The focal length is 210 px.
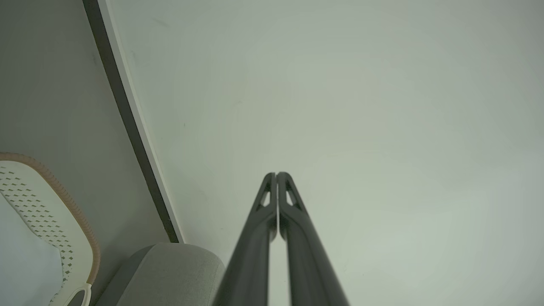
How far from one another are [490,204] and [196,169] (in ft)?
3.752

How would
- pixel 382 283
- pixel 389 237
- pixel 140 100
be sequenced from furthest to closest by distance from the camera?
pixel 382 283
pixel 389 237
pixel 140 100

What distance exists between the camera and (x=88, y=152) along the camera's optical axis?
0.536 m

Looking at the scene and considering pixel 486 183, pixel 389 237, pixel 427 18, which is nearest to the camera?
pixel 427 18

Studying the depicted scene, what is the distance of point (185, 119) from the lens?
2.150 feet

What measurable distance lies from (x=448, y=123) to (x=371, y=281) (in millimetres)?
887

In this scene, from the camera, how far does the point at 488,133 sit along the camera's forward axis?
2.049ft

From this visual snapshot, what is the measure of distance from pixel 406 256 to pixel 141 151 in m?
1.230

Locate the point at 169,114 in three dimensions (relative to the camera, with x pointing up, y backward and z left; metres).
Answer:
(0.152, -0.646, 0.324)

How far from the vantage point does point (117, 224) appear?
2.117 ft

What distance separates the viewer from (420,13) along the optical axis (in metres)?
0.484

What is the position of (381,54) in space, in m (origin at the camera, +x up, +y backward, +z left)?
(0.287, -0.537, -0.288)

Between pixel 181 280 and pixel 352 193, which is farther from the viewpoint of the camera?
pixel 352 193

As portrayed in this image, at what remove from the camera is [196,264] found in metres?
0.612

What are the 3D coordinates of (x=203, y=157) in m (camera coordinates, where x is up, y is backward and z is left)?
(0.016, -0.726, 0.240)

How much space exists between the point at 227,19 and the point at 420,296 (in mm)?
1632

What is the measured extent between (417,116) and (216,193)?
2.408ft

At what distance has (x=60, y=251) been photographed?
0.390 metres

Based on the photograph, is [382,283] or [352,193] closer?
[352,193]

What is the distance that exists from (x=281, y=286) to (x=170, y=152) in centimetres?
86.6

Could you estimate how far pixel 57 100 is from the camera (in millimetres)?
449

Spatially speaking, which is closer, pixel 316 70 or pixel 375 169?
pixel 316 70

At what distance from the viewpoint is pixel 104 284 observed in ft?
1.914
